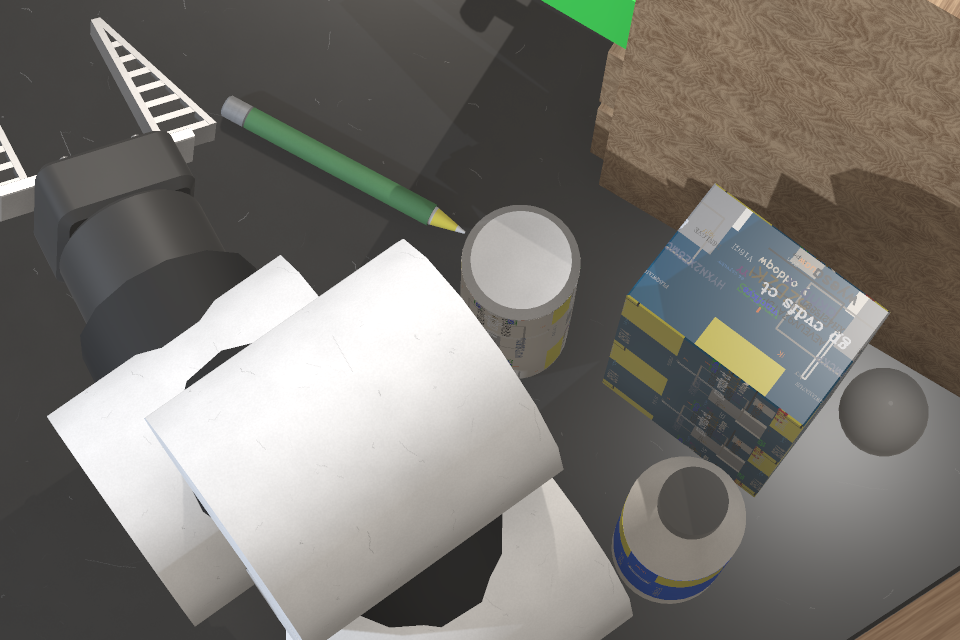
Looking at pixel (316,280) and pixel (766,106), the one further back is pixel (316,280).
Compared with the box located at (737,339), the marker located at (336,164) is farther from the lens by 19.2 cm.
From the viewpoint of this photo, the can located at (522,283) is 116.6 cm away.
